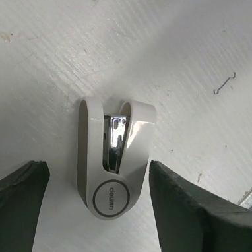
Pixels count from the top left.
Looking at this photo, what's the depth of the white stapler at (111,165)? In inches, please. Roughly is fine. Answer: 6
